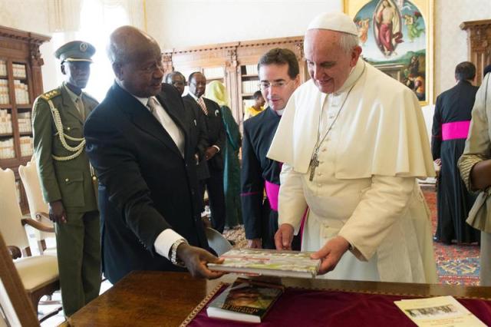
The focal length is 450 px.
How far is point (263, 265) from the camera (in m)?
1.299
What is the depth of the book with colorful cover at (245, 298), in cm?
136.8
